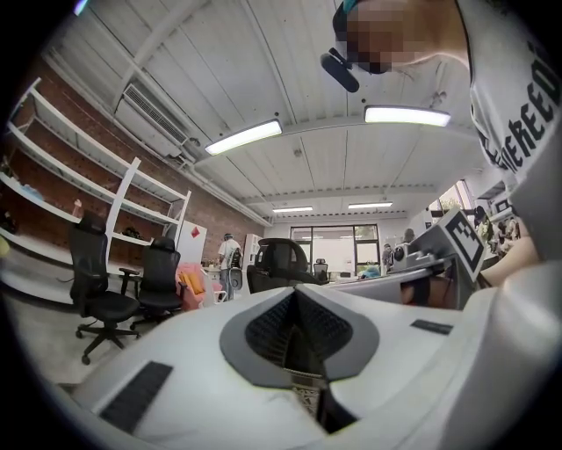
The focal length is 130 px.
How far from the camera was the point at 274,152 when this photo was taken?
2.249 meters

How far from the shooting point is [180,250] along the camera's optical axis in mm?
1657

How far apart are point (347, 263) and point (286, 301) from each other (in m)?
4.221

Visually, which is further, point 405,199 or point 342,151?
point 405,199

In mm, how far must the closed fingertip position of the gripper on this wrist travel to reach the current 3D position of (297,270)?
419

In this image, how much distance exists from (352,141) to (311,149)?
72.1 cm

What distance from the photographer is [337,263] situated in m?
3.791

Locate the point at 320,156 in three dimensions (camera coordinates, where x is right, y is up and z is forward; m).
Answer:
(0.629, 1.251, 2.315)

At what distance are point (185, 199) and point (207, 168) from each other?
133.0cm

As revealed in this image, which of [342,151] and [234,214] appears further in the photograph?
[234,214]

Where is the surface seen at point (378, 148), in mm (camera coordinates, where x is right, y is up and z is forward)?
(1622, 1331, 1926)

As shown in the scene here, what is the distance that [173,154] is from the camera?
1723mm

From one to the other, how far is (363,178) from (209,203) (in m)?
3.712

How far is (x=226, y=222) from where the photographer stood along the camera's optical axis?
3376 mm

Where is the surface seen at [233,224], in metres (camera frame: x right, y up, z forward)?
(-1.548, -0.045, 3.602)

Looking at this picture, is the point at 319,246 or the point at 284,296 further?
the point at 319,246

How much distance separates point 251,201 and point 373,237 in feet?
13.076

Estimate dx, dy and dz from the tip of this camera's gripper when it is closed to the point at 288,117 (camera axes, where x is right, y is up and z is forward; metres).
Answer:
(0.003, 1.506, 1.427)

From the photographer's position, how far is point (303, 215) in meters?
4.409

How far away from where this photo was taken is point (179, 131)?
55.19 inches

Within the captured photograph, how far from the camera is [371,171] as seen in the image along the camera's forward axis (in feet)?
8.387

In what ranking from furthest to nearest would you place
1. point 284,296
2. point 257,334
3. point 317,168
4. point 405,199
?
point 405,199 > point 317,168 > point 284,296 > point 257,334

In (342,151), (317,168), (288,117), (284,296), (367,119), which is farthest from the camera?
(317,168)

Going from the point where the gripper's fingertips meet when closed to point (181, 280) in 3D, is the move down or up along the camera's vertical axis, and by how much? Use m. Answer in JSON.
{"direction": "down", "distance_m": 0.635}

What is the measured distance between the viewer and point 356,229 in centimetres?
405.6

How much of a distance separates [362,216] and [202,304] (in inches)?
183.96

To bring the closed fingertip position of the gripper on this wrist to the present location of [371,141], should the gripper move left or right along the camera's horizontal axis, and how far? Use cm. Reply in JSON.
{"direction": "right", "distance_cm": 139.6}
